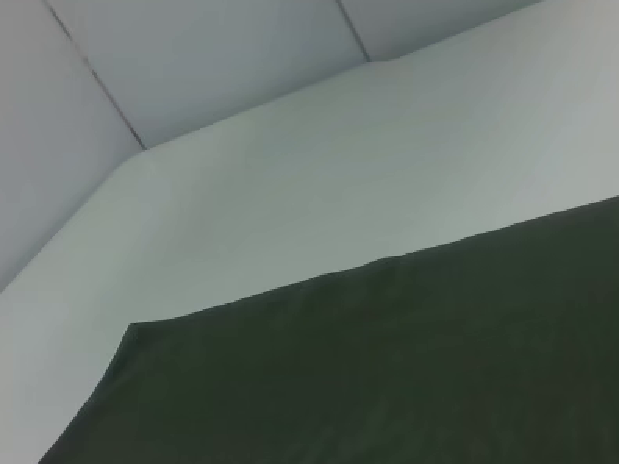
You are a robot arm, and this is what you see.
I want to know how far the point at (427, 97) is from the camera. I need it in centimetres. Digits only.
86.7
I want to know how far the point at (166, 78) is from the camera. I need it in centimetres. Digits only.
118.7
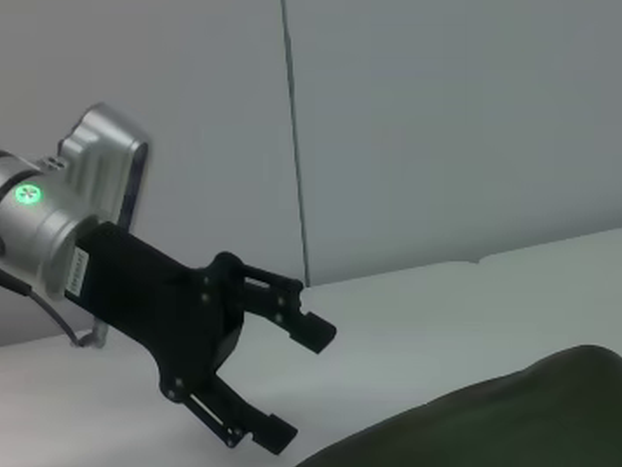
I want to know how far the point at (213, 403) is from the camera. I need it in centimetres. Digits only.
58.3
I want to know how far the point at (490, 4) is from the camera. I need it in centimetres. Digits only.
97.5
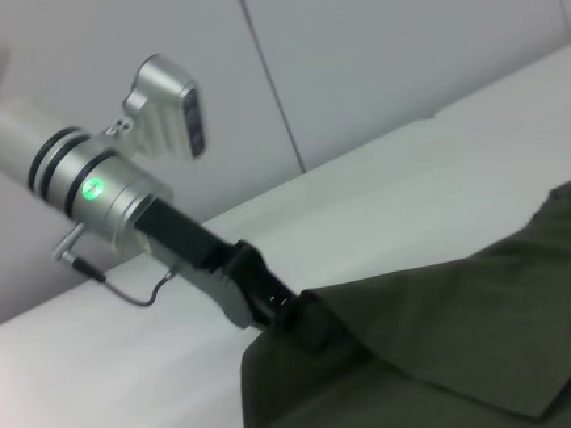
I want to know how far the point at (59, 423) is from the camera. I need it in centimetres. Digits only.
59.5
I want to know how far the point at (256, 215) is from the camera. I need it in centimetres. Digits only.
85.0
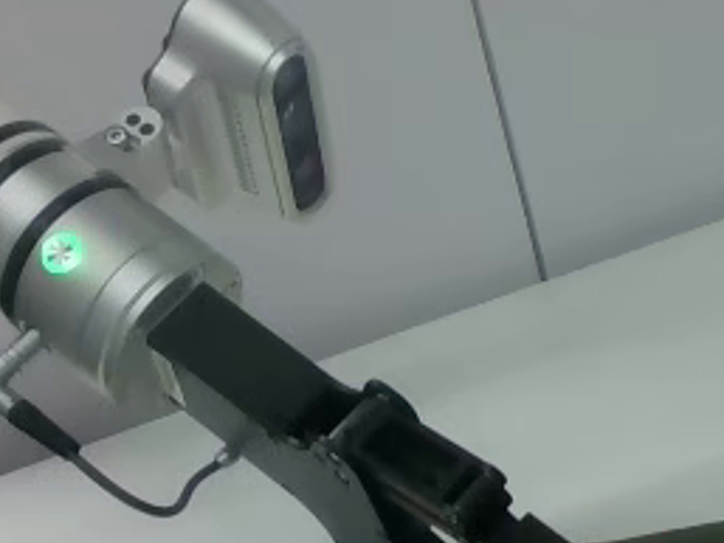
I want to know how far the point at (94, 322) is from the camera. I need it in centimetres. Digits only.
50.7
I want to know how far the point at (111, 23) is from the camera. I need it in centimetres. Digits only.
83.5
